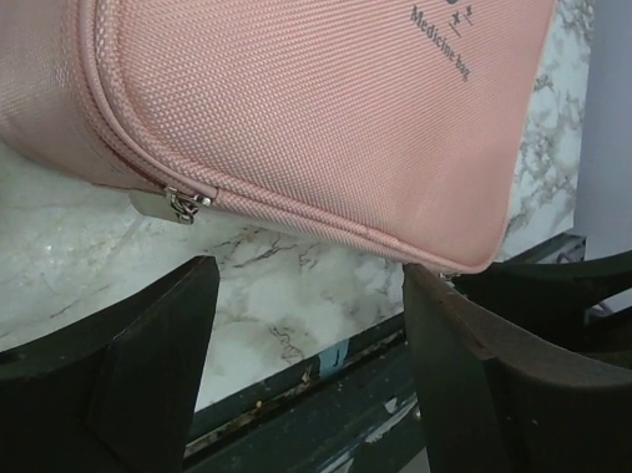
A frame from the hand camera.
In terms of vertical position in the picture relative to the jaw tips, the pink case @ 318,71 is further up.
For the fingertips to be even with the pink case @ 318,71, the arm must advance 5 centimeters.
